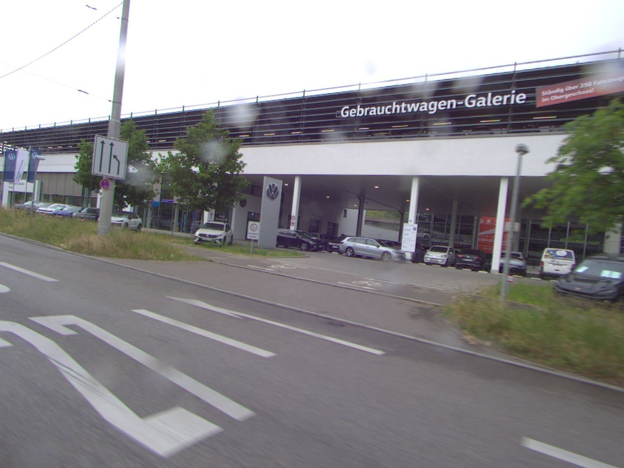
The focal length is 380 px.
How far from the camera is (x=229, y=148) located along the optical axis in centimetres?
2584

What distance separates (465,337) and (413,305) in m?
2.76

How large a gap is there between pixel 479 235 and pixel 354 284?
164ft

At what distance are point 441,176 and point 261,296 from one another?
2037cm

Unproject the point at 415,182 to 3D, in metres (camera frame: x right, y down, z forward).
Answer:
(7.44, -3.57, 27.58)

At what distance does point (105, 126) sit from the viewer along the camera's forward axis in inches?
2053

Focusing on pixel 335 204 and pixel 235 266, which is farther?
pixel 335 204

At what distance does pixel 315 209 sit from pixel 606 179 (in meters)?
46.9

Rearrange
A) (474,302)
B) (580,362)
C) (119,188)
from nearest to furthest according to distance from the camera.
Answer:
1. (580,362)
2. (474,302)
3. (119,188)

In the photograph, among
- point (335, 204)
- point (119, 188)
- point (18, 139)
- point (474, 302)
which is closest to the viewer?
point (474, 302)

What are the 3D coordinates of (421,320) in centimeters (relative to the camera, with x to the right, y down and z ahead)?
(256, 195, 888)

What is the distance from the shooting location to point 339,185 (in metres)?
37.0

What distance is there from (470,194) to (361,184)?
9494 mm

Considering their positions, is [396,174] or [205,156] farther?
[396,174]

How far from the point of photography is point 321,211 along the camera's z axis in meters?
56.0

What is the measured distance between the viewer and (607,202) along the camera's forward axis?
7.13m

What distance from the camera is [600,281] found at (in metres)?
12.1

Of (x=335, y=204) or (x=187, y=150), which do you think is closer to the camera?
(x=187, y=150)

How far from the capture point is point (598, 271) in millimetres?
13615

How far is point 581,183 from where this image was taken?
698cm

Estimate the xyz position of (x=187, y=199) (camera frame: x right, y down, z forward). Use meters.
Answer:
(-8.90, -2.33, 27.63)

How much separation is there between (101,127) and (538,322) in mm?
58119

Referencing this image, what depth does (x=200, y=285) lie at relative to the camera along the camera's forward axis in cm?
1075
